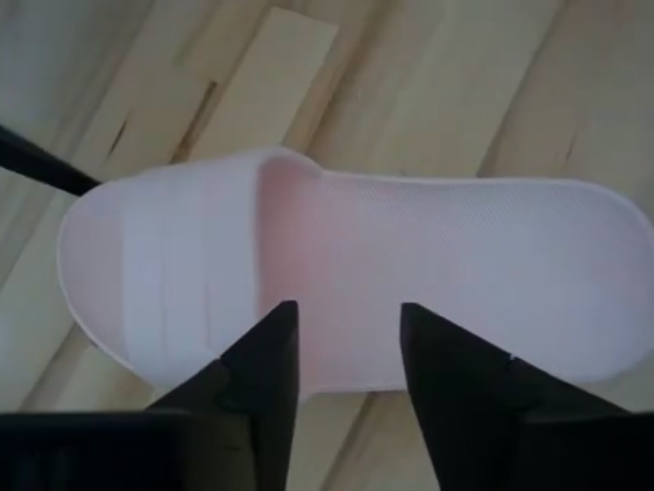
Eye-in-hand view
**Find which of the spot at pixel <312, 45> and the spot at pixel <621, 242> lies farther from the camera. Format: JSON**
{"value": "spot at pixel <312, 45>"}

**Tell me the distance between the spot at pixel <233, 283> and the spot at pixel <312, 45>. In inches, please. Format: JSON**
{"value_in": 5.7}

**what depth is the spot at pixel <346, 37> at
In inches, please. Format: JSON**
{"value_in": 8.9}

**Measure how far the spot at pixel <410, 111> and the spot at pixel <346, 37> are from each other. In inches, please. Format: JSON**
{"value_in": 2.1}

**For this image, determine the depth of the spot at pixel <233, 283>. In inches, please. Format: JSON**
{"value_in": 5.8}

**Depth reading at the spot at pixel <495, 57>? In inches, please. Format: JSON**
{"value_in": 8.2}

**Can you estimate how far the spot at pixel <495, 57> is from the spot at pixel <448, 96>? In inches, please. Format: JSON**
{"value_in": 1.1}

**Estimate depth: the spot at pixel <448, 96>. In inches, please. Format: JSON**
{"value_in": 8.3}

